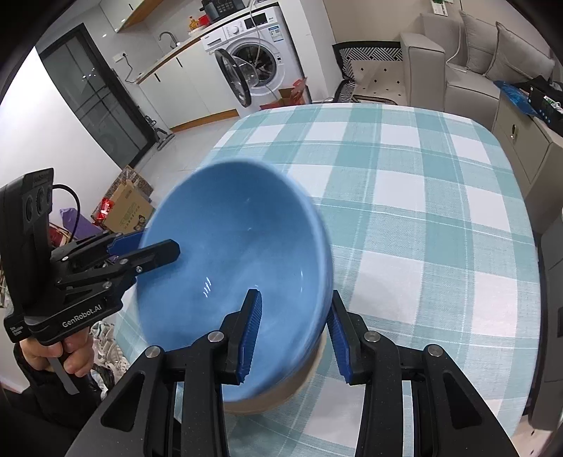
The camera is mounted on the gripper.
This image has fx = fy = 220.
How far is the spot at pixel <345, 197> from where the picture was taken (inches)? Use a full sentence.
Seen from the camera, the spot at pixel <345, 197> lies at a depth of 11.6 in.
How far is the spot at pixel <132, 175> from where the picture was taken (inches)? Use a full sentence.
Seen from the camera, the spot at pixel <132, 175> lies at a depth of 48.7 in.
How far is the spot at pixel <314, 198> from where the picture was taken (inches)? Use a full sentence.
Seen from the camera, the spot at pixel <314, 198> lies at a depth of 12.2 in.
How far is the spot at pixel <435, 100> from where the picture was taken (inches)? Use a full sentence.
Seen from the camera, the spot at pixel <435, 100> lies at a depth of 27.5 in.
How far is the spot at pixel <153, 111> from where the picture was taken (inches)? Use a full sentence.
Seen from the camera, the spot at pixel <153, 111> lies at a depth of 67.5 in.
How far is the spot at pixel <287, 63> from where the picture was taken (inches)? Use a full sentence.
Seen from the camera, the spot at pixel <287, 63> lies at a depth of 38.8 in.
